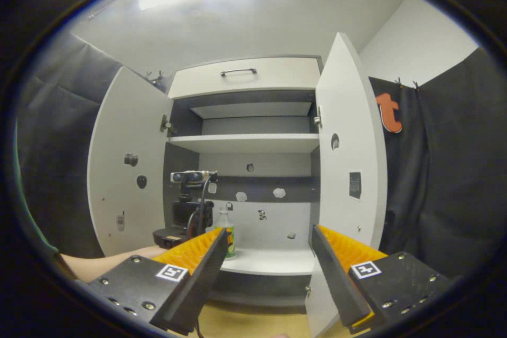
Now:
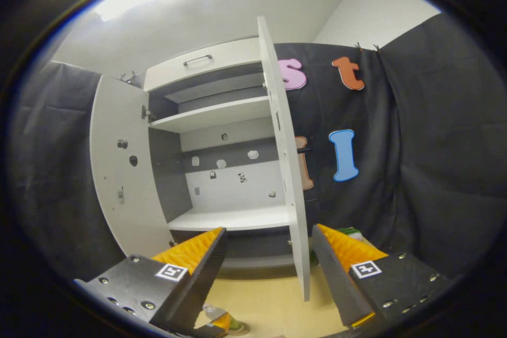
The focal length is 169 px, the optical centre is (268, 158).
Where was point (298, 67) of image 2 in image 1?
hidden
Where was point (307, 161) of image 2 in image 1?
hidden
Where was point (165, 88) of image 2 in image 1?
[193, 99]
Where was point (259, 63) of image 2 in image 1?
[311, 90]
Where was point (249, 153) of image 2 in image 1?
[275, 191]
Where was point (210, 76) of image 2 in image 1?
[252, 96]
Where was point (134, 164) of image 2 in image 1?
[142, 186]
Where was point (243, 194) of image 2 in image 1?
[259, 232]
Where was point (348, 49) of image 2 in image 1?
[389, 84]
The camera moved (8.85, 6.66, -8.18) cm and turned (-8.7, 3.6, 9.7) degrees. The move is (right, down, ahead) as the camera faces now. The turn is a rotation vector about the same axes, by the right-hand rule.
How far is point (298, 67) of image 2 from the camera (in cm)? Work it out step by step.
Same point in image 1: hidden, so can't triangulate
Depth by eye ≈ 81.5 cm
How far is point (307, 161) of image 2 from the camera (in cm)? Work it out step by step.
Same point in image 1: hidden, so can't triangulate
Depth by eye ≈ 85.1 cm
